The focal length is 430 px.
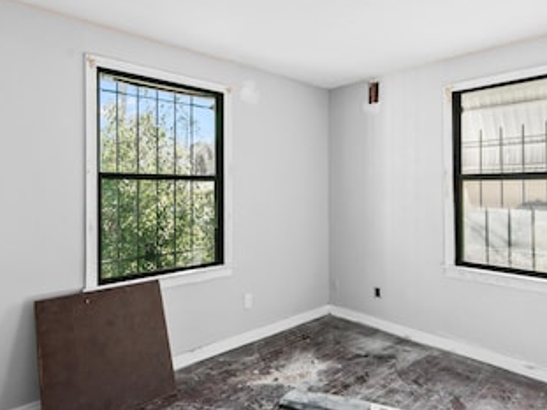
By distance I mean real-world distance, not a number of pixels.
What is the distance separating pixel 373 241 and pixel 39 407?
3.05 metres

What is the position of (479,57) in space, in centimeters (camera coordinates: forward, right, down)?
(342, 169, -121)

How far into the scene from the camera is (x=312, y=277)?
14.9ft

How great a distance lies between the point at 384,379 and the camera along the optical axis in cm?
316

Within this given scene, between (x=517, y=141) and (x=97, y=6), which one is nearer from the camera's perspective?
(x=97, y=6)

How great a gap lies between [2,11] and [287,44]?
73.2 inches

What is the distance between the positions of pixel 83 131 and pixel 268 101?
5.74 ft

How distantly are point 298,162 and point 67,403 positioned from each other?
9.18 feet

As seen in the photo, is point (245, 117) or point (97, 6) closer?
point (97, 6)

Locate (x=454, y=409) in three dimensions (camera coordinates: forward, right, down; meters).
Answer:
(2.74, 1.17, 1.31)

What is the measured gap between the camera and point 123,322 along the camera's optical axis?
2962 millimetres

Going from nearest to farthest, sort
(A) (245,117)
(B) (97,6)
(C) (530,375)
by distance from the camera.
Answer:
(B) (97,6)
(C) (530,375)
(A) (245,117)

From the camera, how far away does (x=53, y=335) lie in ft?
8.75

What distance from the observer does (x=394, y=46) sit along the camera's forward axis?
3.30 metres

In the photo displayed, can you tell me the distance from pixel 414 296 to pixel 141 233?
2.48m

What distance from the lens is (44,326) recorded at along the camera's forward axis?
104 inches

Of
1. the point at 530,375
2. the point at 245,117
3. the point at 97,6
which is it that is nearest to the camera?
the point at 97,6

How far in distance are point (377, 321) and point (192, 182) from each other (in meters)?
2.29

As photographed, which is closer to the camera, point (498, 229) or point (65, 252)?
point (65, 252)

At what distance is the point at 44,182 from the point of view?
8.98 ft

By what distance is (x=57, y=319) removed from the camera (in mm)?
2702

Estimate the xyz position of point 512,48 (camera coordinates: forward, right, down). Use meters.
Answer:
(3.22, 1.85, -1.21)

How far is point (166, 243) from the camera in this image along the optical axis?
11.3 ft
